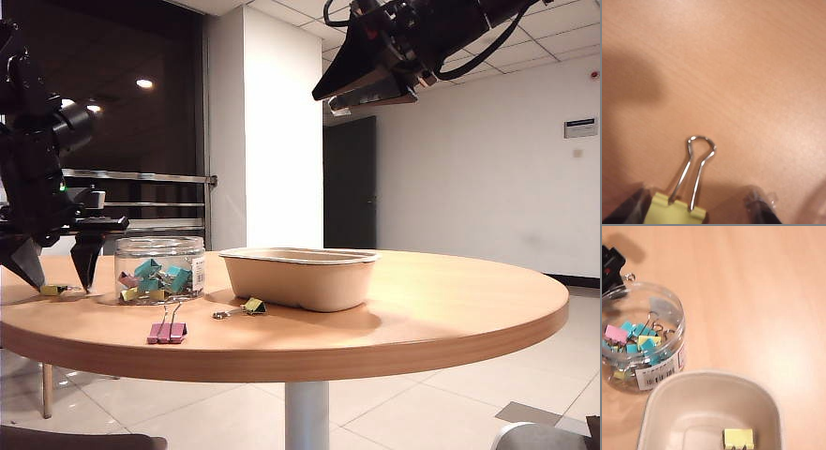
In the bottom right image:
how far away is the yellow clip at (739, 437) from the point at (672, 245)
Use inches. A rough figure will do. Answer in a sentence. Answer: The vector from the point at (672, 245) to the yellow clip at (739, 437) has a length of 13 in.
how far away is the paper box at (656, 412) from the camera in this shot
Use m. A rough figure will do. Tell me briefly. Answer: The depth of the paper box at (656, 412) is 0.29 m.
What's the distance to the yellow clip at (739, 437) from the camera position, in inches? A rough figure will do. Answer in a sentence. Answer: The z-distance from the camera to the yellow clip at (739, 437) is 12 in.
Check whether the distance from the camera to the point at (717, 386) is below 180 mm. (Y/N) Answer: N.
